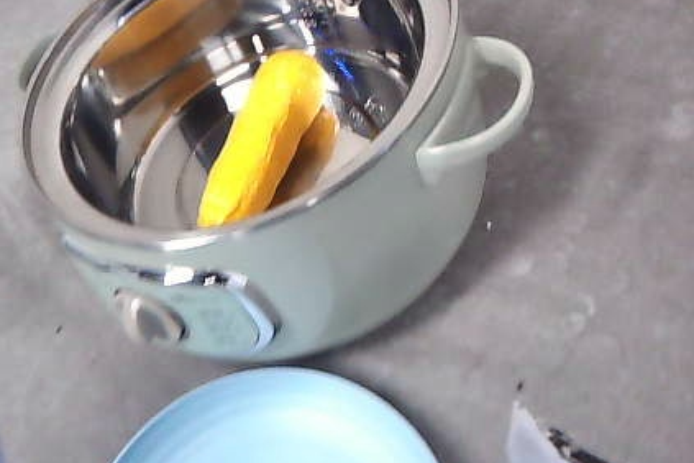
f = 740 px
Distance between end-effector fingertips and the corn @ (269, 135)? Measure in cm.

30.4cm.

